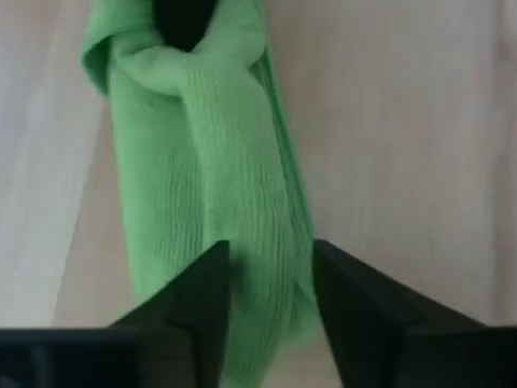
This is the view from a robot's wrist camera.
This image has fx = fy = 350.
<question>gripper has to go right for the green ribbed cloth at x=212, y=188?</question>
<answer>no</answer>
